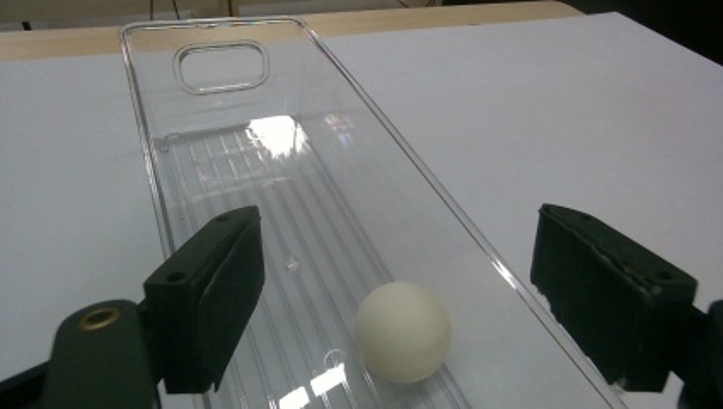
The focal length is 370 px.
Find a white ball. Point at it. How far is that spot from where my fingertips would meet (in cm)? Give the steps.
Where the fingertips would meet: at (393, 229), depth ≈ 11.4 cm
White ball: at (403, 334), depth ≈ 14.5 cm
Forward = object depth - fingertip depth = 14.5 - 11.4 = 3.1 cm
Right of the fingertips ≈ 0.7 cm
Down from the fingertips ≈ 4.4 cm
Straight-line distance = √(forward² + right² + down²) = √(3.1² + 0.7² + 4.4²) = 5.4 cm
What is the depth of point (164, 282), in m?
0.063
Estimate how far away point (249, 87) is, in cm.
24.8
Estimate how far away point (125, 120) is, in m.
0.253
